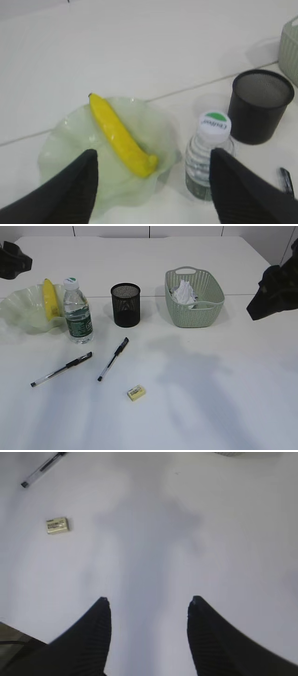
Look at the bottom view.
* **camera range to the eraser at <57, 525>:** 14.5 in
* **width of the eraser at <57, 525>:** 1.4 in
